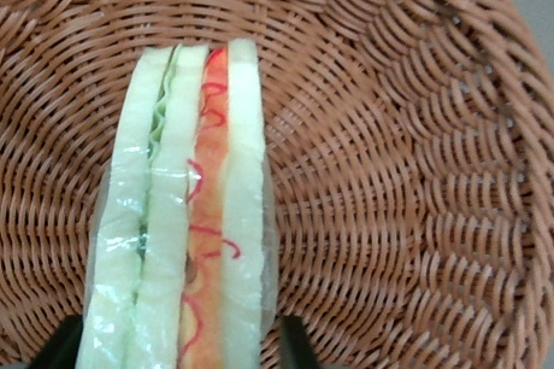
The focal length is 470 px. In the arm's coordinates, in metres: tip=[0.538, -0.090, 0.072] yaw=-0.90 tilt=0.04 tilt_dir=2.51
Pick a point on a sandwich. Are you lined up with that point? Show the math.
Sandwich: pixel (183, 228)
Where the gripper would land: (186, 334)
Gap right in the image ≈ 0.003 m
Gap up in the image ≈ 0.044 m
Image right, in the arm's axes = (cos(yaw), sin(yaw)) = (cos(-0.90), sin(-0.90)) = (0.622, -0.783)
Image up, in the arm's axes = (-sin(yaw), cos(yaw)) = (0.783, 0.622)
Move = gap right × image right + gap up × image up = 0.003 × (0.622, -0.783) + 0.044 × (0.783, 0.622) = (0.036, 0.025) m
Target = tip + move = (0.538, -0.090) + (0.036, 0.025) = (0.574, -0.065) m
Distance to move = √(0.036² + 0.025²) = 0.044 m
Lined up (within 0.02 m)? 0.044 ≥ 0.02, so no
